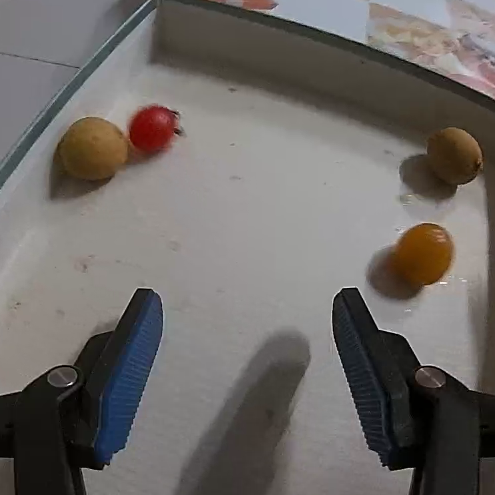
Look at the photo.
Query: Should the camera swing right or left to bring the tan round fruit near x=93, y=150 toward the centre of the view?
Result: Left.
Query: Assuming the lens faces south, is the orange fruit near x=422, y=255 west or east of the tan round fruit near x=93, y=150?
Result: West.
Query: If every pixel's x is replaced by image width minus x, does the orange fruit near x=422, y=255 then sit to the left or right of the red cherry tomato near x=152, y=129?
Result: Left.
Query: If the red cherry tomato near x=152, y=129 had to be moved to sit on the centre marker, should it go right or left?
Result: Right.
